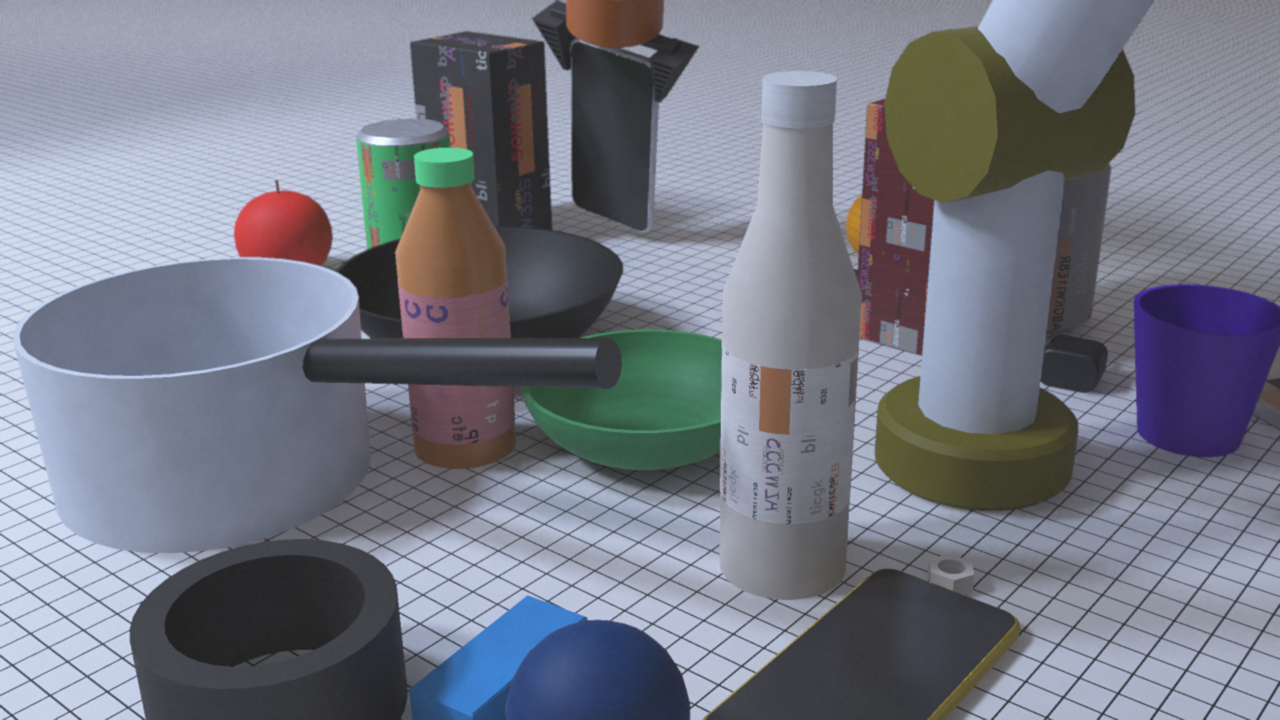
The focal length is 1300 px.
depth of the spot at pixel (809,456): 22 in
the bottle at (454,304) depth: 27 in
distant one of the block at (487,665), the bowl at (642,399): the bowl
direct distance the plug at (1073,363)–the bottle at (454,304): 15 in
